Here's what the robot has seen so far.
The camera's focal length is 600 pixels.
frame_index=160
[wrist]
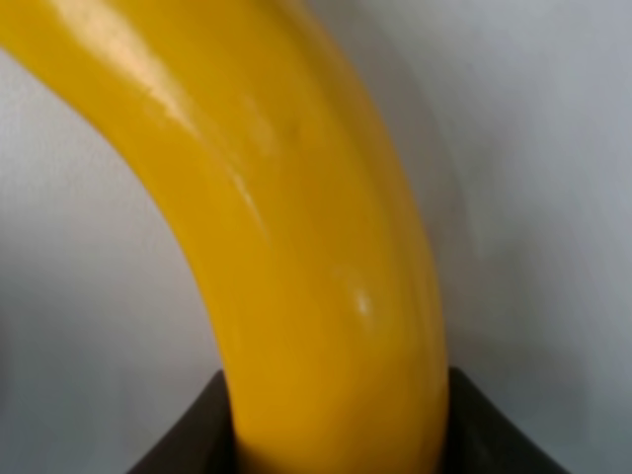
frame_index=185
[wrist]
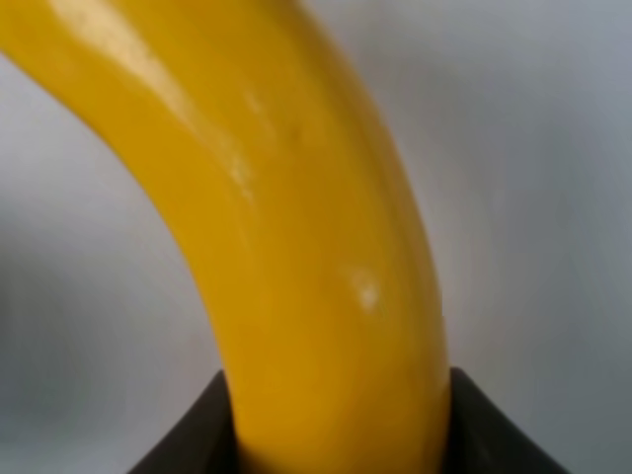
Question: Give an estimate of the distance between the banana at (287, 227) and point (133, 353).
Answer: 0.103m

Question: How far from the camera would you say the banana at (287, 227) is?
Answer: 0.070m

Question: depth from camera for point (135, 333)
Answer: 0.157m

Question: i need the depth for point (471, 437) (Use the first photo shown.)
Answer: 0.080m

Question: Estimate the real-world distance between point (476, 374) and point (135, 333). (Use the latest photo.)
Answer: 0.091m

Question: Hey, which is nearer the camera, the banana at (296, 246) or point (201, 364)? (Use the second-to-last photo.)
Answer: the banana at (296, 246)

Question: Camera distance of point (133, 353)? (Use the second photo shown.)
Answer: 0.158m

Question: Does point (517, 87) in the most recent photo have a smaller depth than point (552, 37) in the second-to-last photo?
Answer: no

